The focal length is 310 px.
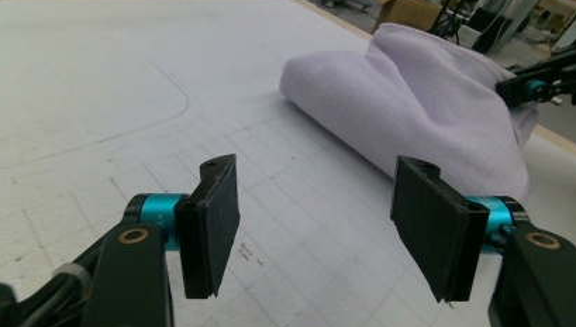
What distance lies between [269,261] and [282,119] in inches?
5.14

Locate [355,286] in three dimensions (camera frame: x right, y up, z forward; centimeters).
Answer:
(3.5, -6.4, 15.8)

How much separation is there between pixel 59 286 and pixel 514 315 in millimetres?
92

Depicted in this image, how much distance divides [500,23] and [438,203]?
3.577 metres

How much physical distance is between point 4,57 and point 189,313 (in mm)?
237

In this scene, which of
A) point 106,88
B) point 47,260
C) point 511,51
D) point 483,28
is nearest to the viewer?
point 47,260

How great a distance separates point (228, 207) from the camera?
9.0 centimetres

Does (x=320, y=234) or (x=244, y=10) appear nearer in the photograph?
(x=320, y=234)

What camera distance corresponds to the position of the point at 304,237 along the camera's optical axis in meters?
0.173

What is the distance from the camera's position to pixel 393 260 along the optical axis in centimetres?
17.6

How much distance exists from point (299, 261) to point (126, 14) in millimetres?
322

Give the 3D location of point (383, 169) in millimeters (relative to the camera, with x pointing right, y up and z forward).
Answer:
(70, -5, 224)

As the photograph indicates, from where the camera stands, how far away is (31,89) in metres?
0.204

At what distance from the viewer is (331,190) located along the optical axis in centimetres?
20.6

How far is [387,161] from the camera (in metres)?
0.216

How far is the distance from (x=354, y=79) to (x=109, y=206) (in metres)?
0.179

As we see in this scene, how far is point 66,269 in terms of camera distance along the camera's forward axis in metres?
0.060

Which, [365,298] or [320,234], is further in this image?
[320,234]

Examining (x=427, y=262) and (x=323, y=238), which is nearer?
(x=427, y=262)

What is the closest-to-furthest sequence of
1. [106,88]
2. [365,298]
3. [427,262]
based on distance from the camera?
[427,262] → [365,298] → [106,88]

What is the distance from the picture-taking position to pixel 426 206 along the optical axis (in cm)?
8.4

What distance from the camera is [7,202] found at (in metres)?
0.144

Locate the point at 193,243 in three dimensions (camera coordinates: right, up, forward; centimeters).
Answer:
(-2.2, -1.9, 7.1)
